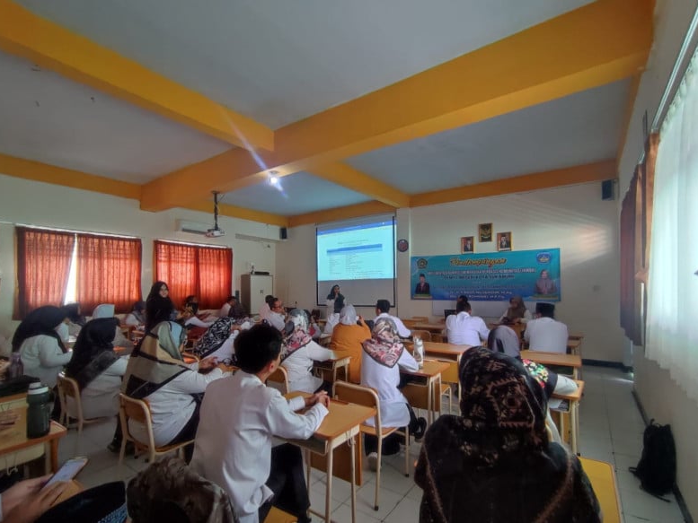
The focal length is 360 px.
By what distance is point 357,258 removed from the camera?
8.47 m

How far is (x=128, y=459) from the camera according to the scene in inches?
115

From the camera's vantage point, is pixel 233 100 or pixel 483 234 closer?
pixel 233 100

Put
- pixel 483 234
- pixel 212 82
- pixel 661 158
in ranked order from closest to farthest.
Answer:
pixel 661 158 < pixel 212 82 < pixel 483 234

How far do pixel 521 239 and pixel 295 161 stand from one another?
449 centimetres

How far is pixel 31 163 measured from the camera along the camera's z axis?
17.9ft

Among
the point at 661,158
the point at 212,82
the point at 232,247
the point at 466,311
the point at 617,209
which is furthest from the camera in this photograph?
the point at 232,247

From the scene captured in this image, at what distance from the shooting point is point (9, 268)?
5372mm

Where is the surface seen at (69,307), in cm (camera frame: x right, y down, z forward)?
(-395, 65, 512)

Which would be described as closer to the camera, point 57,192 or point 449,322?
point 449,322

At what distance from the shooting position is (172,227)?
24.2 feet

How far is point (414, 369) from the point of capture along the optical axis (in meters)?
2.97

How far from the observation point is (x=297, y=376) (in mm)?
3421

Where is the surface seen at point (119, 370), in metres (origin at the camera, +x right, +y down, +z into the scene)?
(-2.06, 0.98, 3.24)

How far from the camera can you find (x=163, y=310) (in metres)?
2.67

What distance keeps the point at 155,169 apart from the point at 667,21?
20.6 feet

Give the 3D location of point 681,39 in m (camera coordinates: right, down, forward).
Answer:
(1.66, -1.11, 1.74)

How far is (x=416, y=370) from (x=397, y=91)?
2554 mm

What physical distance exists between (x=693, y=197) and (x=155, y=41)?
3534mm

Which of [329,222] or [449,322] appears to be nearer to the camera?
[449,322]

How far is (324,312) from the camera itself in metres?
9.23

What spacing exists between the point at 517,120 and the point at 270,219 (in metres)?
6.74

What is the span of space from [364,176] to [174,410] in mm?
4820
